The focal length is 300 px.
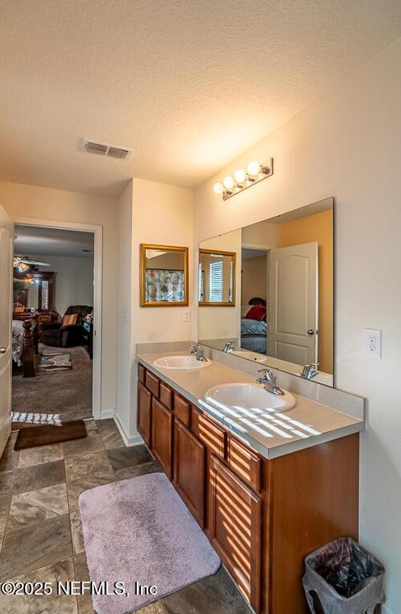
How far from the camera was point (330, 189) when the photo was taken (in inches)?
62.2

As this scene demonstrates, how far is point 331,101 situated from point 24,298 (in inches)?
349

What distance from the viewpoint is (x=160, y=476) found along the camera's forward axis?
7.66ft

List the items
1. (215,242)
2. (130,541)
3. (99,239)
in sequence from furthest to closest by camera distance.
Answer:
(99,239) → (215,242) → (130,541)

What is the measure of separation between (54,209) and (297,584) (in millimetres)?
3411

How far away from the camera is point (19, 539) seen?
5.62 ft

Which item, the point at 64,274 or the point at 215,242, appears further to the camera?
the point at 64,274

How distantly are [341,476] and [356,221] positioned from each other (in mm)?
1174

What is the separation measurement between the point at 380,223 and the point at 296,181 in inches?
24.8

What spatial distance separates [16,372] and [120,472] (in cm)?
372

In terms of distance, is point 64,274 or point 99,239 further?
point 64,274

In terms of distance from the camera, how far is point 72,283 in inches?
352

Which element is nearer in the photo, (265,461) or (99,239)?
(265,461)

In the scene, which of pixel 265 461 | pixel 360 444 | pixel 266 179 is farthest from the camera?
pixel 266 179

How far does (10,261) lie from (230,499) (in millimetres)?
2644

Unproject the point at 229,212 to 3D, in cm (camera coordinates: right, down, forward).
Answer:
(24, -78, 246)

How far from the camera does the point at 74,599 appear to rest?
4.53 ft

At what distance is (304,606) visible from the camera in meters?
1.23

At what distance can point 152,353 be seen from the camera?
280 centimetres

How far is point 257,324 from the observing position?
7.16 ft

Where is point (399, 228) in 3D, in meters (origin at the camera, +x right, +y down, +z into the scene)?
(0.83, -0.33, 1.26)

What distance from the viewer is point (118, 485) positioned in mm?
2211

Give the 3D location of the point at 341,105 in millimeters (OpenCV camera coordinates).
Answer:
(707, -1012, 1507)
